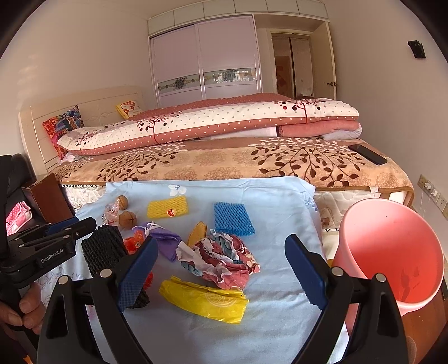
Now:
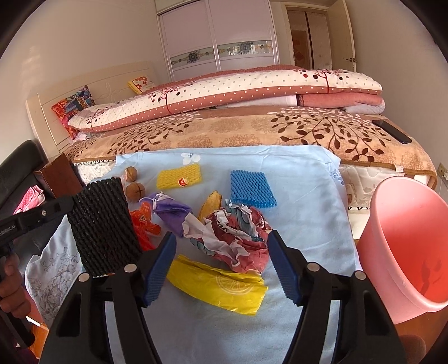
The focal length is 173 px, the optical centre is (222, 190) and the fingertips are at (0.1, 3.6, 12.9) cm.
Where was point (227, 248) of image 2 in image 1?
[213, 269]
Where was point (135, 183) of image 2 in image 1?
[127, 212]
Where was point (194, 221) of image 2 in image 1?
[185, 247]
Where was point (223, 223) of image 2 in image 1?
[209, 249]
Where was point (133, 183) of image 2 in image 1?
[126, 212]
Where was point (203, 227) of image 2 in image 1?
[192, 252]
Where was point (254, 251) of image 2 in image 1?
[236, 271]
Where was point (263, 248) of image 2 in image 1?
[244, 269]
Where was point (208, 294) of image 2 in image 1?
[199, 307]
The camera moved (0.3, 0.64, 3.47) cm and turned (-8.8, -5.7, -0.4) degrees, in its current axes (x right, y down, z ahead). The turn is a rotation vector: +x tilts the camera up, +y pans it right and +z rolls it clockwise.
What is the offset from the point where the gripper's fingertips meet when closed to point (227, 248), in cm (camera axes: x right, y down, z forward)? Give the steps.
Match in image 1: (213, 269)
Lens distortion: small
Corrected for the turn = (213, 269) rotated by (8.8, 5.7, 0.4) degrees = (230, 239)
Shift in y = 239 - 248 = -9 px, too small to triangulate
Estimated depth ≈ 12.9 cm
Right of the camera ≈ 0.4 cm
Down from the camera ≈ 4.5 cm
From the fingertips = (right, down, depth) - fingertips = (0.4, 4.5, 12.9) - (0.1, 3.6, 12.9) = (0.3, 0.9, 0.0) cm
Between the fingers? yes
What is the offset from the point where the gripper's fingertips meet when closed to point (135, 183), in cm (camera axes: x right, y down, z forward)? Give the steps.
Match in image 1: (127, 212)
Lens distortion: too large to triangulate
Estimated depth ≈ 26.9 cm
Right of the camera ≈ -14.9 cm
Down from the camera ≈ -1.1 cm
From the fingertips = (right, down, depth) - fingertips = (-14.9, -1.1, 26.9) - (0.1, 3.6, 12.9) = (-15.0, -4.7, 14.0) cm
Between the fingers? no
